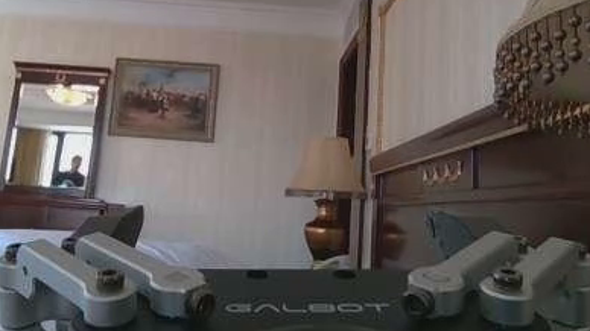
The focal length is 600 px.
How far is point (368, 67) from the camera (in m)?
3.408
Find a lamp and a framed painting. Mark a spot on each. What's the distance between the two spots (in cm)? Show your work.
Lamp: pixel (327, 169), depth ≈ 307.6 cm
Framed painting: pixel (161, 99), depth ≈ 453.6 cm
Gap across the image ≈ 113.2 cm
Depth gap = 453.6 - 307.6 = 146.0 cm
Distance = √(gap across the image² + depth gap²) = √(113.2² + 146.0²) = 184.7 cm
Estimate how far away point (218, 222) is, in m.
4.354
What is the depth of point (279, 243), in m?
4.321
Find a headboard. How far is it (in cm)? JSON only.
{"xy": [482, 175], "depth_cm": 147.4}
